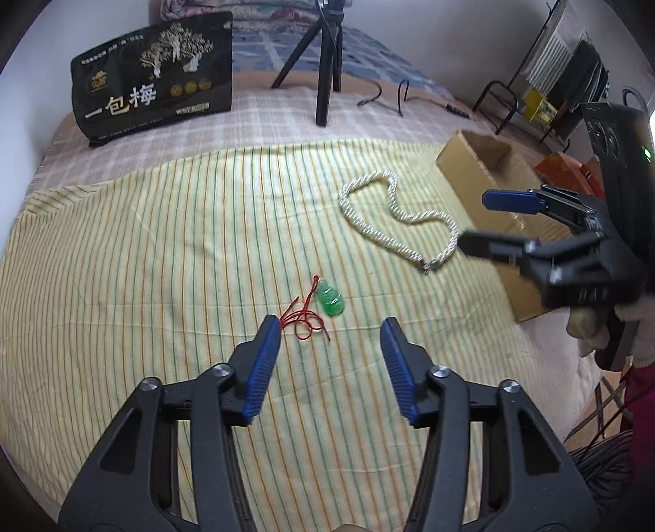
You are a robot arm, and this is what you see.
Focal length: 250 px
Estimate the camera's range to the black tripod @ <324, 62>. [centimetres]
26.9
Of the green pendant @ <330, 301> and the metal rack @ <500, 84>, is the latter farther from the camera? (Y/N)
Y
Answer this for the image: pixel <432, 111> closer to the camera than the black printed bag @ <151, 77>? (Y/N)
N
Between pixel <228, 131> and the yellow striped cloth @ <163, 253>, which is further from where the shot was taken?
pixel <228, 131>
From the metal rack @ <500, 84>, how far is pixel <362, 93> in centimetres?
176.8
